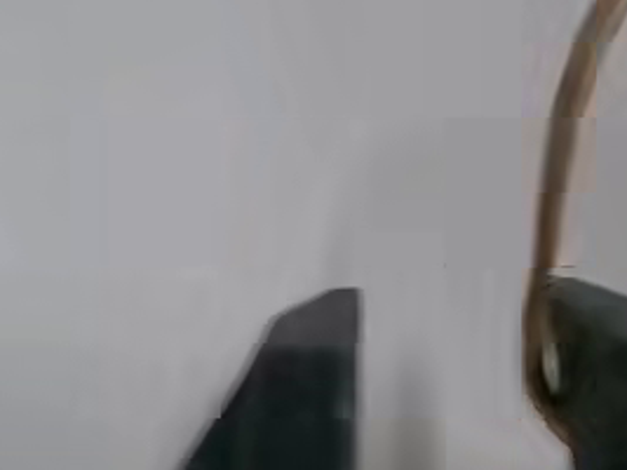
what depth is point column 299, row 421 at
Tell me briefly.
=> Point column 299, row 421 sits 7.1 centimetres from the camera.
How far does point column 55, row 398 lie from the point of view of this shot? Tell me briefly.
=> From where the picture was taken, point column 55, row 398 is about 11.1 centimetres away.
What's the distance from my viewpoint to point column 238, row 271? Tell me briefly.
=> The distance between the lens and point column 238, row 271 is 13.0 centimetres.
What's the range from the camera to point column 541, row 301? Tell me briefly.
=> From the viewpoint of this photo, point column 541, row 301 is 9.8 centimetres away.
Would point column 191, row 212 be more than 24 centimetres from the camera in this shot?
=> No
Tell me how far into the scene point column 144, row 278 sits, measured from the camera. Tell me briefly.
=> The z-distance from the camera to point column 144, row 278 is 12.3 centimetres.
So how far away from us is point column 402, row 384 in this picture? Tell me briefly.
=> From the lens, point column 402, row 384 is about 13.2 centimetres away.
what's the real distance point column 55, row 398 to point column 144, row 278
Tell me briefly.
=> As the crow flies, point column 55, row 398 to point column 144, row 278 is 2.0 centimetres.
